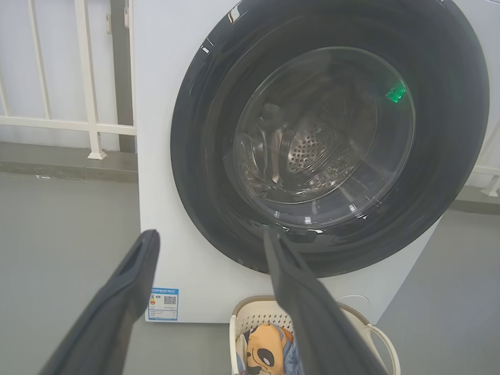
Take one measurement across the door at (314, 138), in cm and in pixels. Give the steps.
Physical size ≈ 46.3 cm
Opposite edges: (170, 138), (483, 138)
Apparent size = 483 - 170 = 313 px
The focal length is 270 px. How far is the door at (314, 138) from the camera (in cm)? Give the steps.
Depth = focal length · physical size / apparent size = 270 · 46.3 / 313 = 39.9 cm
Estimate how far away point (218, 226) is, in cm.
46.1
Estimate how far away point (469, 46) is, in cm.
33.5
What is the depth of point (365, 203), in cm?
48.4
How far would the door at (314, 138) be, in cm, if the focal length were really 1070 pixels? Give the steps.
Depth = focal length · physical size / apparent size = 1070 · 46.3 / 313 = 158.3 cm
